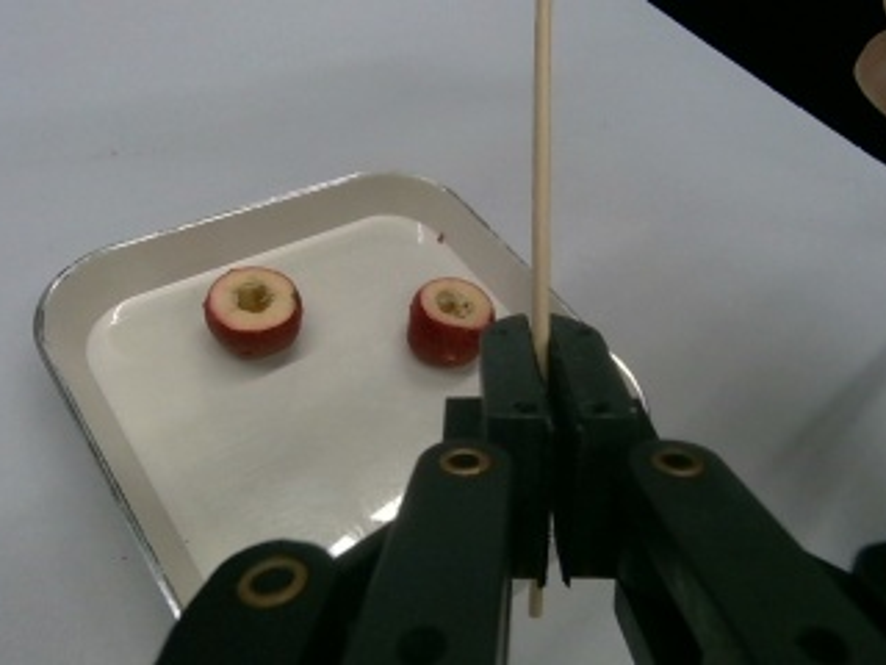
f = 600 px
If a spotlight crossed the photo starting at the right edge, would it light the white tray at <256, 450> after or before lighting the centre?
after
What sign is the red hawthorn-like fruit at <250, 300>'s horizontal offset from centre if leftward counts as positive, positive or negative?
positive
